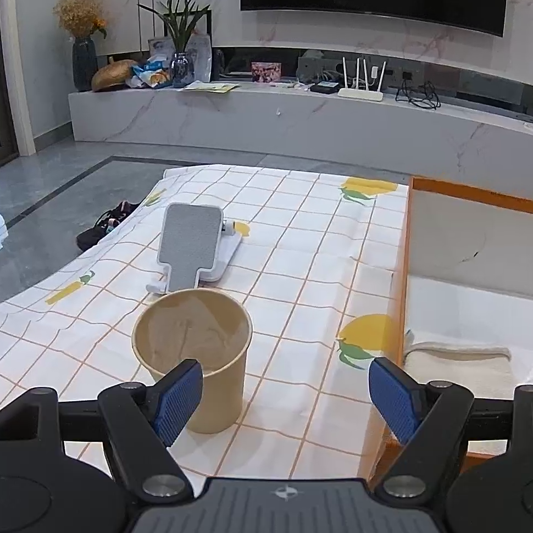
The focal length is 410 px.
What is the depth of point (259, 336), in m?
0.35
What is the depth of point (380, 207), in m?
0.55
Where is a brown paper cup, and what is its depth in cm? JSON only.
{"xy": [202, 324], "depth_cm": 27.7}
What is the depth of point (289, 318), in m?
0.37
